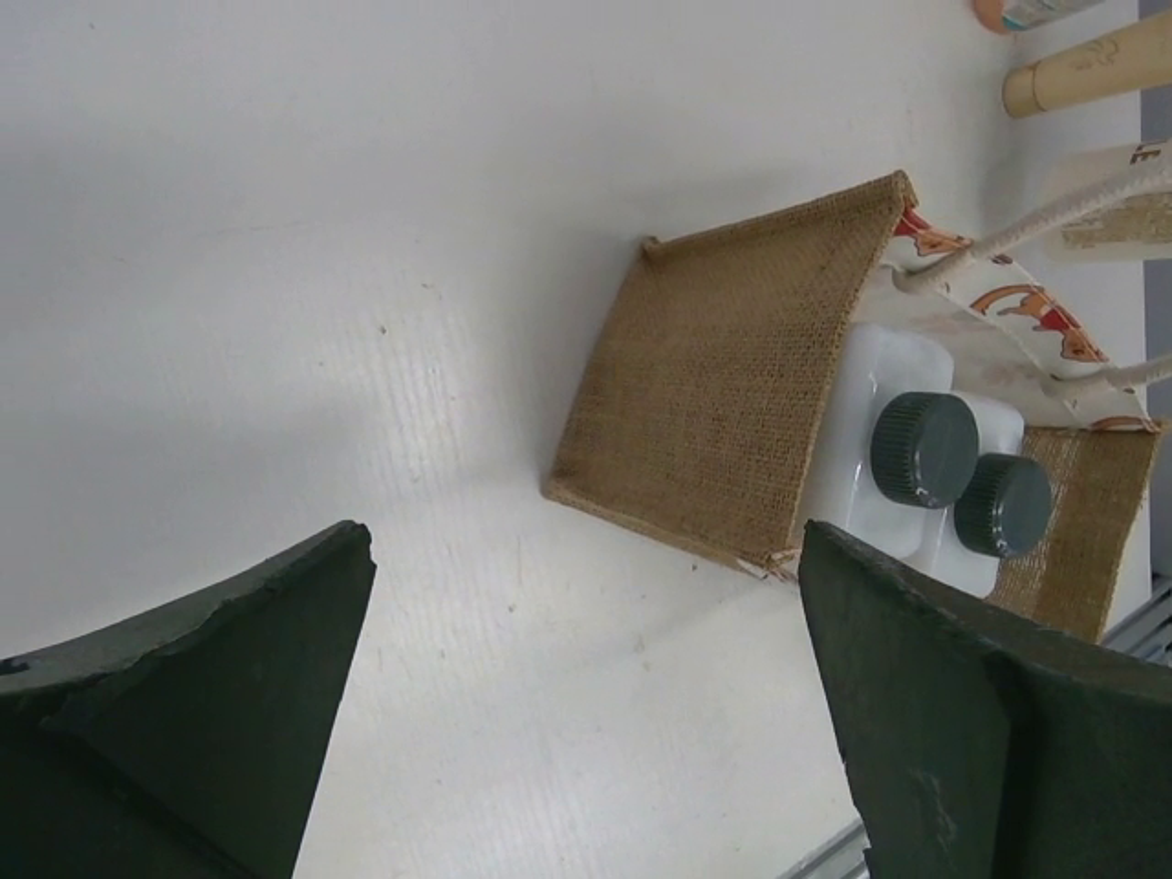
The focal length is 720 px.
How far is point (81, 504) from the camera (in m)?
0.259
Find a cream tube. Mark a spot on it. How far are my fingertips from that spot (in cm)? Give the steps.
Where the fingertips would meet: at (587, 534), depth ≈ 14.9 cm
Cream tube: at (1128, 59), depth ≈ 42.8 cm
Forward = object depth - fingertip depth = 42.8 - 14.9 = 27.9 cm
Right of the fingertips ≈ 32.6 cm
Down from the fingertips ≈ -25.1 cm
Distance = sqrt(forward^2 + right^2 + down^2) = sqrt(27.9^2 + 32.6^2 + (-25.1)^2) = 49.7 cm
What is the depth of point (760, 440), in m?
0.245
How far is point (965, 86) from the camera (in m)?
0.468
